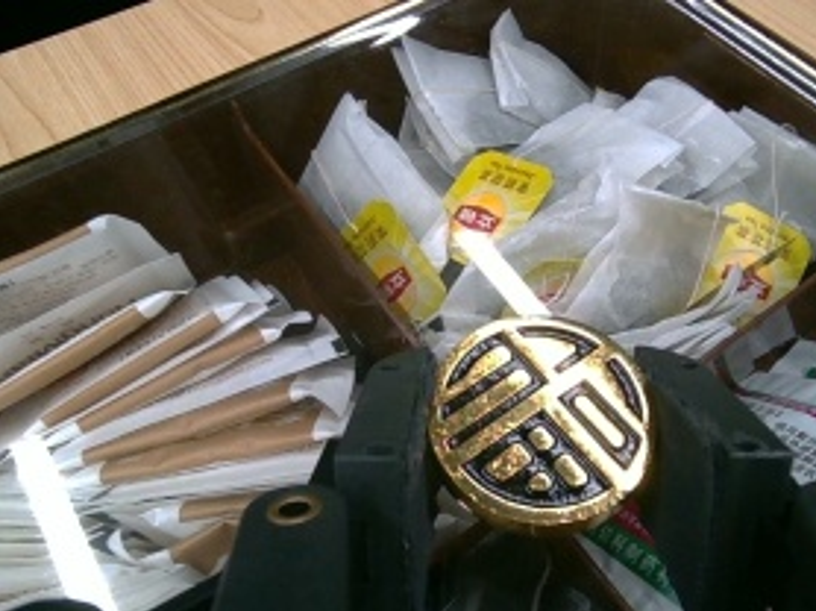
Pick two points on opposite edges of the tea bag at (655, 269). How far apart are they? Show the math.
Real span ≈ 2.4 cm
Edge pixels: (600, 245), (694, 286)
Span in pixels = √((694 − 600)² + (286 − 245)²) = 103 px
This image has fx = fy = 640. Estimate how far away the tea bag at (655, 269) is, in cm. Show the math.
Distance from the camera = focal length × real span ÷ span in pixels = 640 × 2.4 ÷ 103 = 14.9 cm
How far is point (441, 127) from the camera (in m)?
0.172
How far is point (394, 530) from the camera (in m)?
0.072
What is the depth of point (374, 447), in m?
0.073
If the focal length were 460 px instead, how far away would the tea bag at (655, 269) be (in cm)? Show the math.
Distance from the camera = focal length × real span ÷ span in pixels = 460 × 2.4 ÷ 103 = 10.7 cm
